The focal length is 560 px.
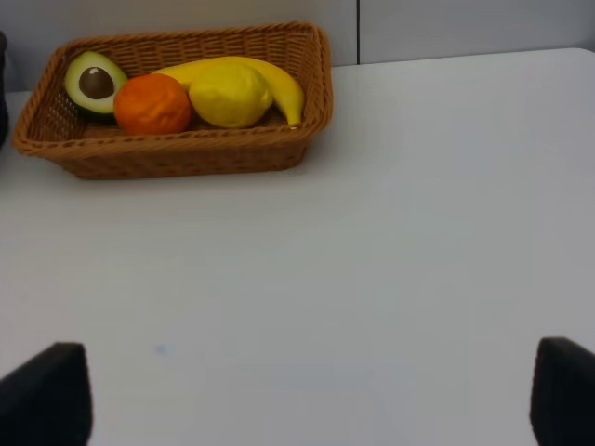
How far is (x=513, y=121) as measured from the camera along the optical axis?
1.893ft

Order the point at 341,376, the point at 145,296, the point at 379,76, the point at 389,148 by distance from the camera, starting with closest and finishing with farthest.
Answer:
the point at 341,376
the point at 145,296
the point at 389,148
the point at 379,76

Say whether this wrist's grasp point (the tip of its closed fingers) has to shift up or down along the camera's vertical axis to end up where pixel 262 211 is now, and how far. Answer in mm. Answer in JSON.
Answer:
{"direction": "up", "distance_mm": 45}

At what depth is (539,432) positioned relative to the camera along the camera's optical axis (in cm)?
11.7

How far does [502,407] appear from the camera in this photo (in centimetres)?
37.6

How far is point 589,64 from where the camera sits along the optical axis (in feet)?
2.074

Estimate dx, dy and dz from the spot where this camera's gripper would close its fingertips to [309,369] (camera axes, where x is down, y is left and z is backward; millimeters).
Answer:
(73, -5, -288)

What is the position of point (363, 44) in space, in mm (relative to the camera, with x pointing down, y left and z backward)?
(-212, -79, -653)

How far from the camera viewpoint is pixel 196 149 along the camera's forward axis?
19.51 inches

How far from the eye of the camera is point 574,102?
58.8 cm

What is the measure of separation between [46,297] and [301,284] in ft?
0.703

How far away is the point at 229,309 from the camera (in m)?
0.449

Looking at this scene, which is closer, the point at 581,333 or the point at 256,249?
the point at 581,333

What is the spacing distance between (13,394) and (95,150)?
43.5cm

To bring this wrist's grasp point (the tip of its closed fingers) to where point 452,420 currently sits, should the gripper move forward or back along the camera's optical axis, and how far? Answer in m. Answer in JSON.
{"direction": "forward", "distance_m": 0.254}

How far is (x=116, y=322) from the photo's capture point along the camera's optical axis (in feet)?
1.478

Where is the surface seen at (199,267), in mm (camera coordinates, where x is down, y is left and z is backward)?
(35, 83, -482)

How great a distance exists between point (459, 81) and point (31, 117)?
1.472 feet

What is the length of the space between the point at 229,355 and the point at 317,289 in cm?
8.8

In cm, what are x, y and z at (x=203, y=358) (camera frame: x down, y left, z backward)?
(9.9, 6.9, -42.2)

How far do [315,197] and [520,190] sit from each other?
185 mm

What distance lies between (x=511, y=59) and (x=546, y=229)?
0.267 m

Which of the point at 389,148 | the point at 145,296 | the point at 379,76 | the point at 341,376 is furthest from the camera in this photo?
the point at 379,76

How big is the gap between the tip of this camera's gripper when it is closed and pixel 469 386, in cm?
30.3

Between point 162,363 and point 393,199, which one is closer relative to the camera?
point 162,363

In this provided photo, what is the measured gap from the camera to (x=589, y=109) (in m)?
0.579

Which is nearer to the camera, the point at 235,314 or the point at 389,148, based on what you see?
the point at 235,314
